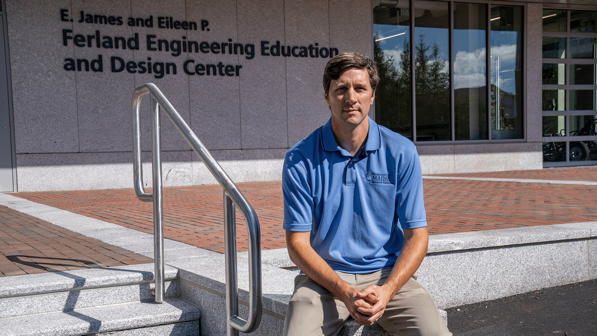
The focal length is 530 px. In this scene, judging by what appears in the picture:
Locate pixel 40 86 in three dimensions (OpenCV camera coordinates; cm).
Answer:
(-462, -145, 959)

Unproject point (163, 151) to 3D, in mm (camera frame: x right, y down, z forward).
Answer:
(-2689, -321, 10641)

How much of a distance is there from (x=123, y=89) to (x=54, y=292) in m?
7.77

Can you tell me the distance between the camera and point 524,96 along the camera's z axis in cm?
1409

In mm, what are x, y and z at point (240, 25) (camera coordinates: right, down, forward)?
(-1215, -3015, 11297)

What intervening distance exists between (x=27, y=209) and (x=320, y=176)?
5.93 meters

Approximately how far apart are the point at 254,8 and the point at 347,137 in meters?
9.77

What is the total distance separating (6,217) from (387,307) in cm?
543

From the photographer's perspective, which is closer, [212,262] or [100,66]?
[212,262]

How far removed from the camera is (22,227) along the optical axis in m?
5.32

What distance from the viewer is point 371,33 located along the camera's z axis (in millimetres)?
12820

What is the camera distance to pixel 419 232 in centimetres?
222

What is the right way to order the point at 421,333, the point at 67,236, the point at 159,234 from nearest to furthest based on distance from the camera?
1. the point at 421,333
2. the point at 159,234
3. the point at 67,236

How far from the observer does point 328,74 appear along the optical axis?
2314mm

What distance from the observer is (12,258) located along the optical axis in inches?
150

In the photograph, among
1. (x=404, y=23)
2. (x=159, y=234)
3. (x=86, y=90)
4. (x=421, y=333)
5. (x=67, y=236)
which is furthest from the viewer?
(x=404, y=23)

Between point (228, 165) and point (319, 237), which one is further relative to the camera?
point (228, 165)

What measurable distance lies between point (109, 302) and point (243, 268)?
815 mm

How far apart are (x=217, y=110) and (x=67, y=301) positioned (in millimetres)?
8263

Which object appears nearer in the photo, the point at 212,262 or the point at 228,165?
the point at 212,262

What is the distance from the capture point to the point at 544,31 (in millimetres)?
14430

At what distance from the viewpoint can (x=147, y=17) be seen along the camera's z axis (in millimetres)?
10453

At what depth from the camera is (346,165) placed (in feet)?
7.34
